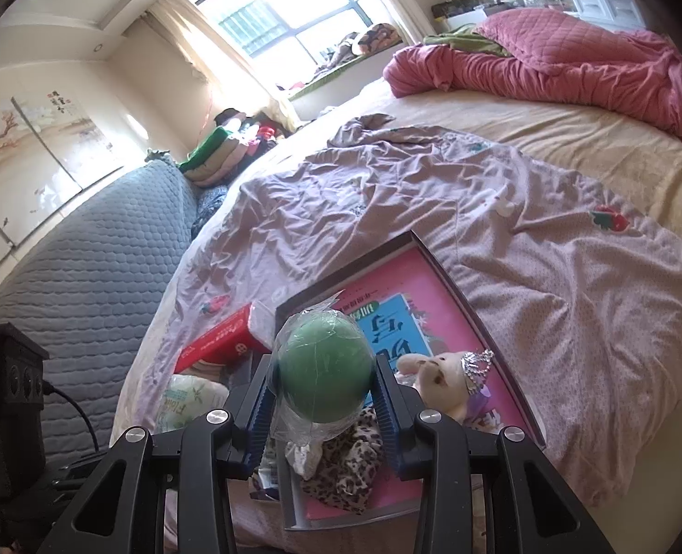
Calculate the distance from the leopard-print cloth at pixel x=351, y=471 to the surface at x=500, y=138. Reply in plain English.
Around 59.1 cm.
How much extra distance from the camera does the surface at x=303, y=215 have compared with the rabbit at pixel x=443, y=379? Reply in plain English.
Something like 49.3 cm.
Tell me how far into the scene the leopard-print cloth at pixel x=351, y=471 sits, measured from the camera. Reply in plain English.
Estimated at 19.2 cm.
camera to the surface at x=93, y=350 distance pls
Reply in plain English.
The camera is 59.6 cm from the surface at x=93, y=350.
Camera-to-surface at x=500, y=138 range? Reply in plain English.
Roughly 45.0 cm from the viewpoint.
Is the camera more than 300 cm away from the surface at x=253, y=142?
no
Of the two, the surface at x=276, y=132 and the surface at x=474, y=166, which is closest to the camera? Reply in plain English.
That would be the surface at x=474, y=166.
